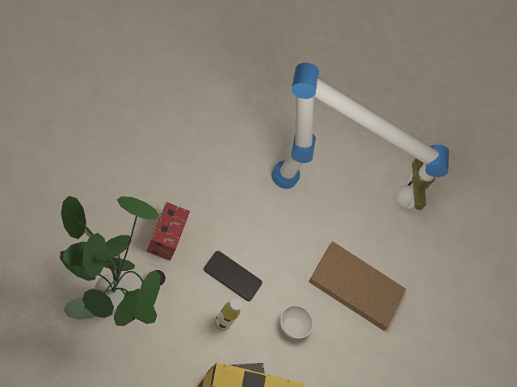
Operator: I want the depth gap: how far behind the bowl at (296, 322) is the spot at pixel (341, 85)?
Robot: 0.45 meters
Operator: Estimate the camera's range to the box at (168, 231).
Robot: 2.09 meters
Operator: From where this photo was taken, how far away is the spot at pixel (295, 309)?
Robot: 2.15 meters
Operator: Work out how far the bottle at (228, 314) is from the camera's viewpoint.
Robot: 2.00 meters
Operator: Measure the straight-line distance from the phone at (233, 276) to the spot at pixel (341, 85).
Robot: 0.81 meters
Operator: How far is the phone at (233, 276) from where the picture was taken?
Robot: 2.16 meters
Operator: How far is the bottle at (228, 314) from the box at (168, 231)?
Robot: 0.27 meters
